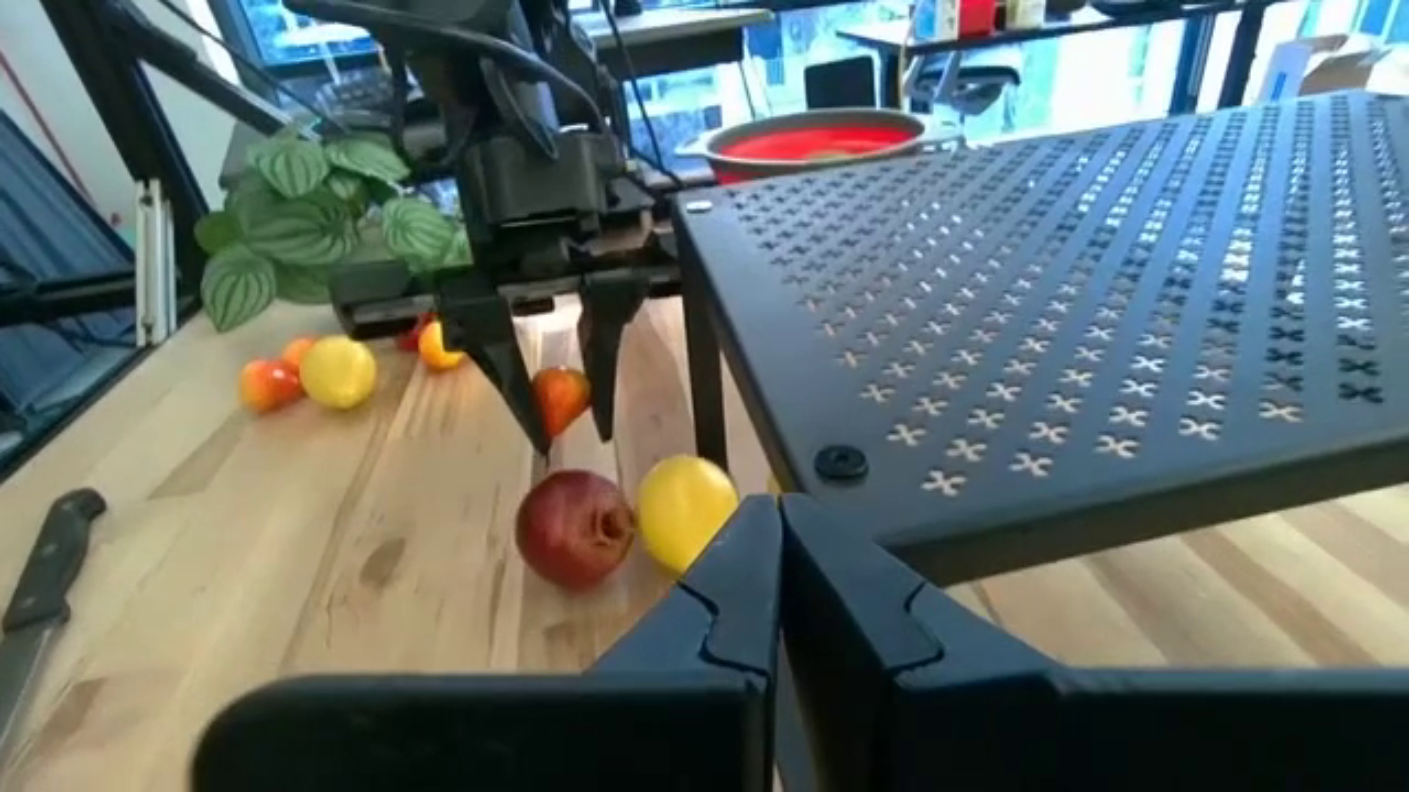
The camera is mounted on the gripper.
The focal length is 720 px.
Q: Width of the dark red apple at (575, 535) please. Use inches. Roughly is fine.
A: 2 inches
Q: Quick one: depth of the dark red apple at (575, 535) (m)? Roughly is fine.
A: 0.28 metres
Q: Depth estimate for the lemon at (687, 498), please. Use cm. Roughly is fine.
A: 29 centimetres
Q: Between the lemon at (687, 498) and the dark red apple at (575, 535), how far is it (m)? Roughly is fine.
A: 0.05 metres
